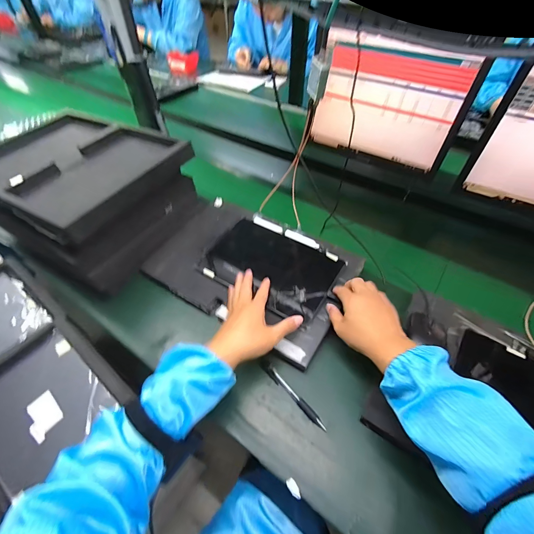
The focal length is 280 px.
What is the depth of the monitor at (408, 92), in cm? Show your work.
Opposite edges: (328, 42), (477, 76)
True span across the view: about 36.8 cm
Apparent span = sqrt((477 - 328)^2 + (76 - 42)^2) = 153 px
Distance from the camera = focal length * true span / apparent span = 280 * 36.8 / 153 = 67.3 cm
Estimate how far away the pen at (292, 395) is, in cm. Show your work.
Opposite edges: (260, 360), (326, 430)
True span across the view: about 15.3 cm
Apparent span = sqrt((326 - 260)^2 + (430 - 360)^2) = 96 px
Distance from the camera = focal length * true span / apparent span = 280 * 15.3 / 96 = 44.6 cm
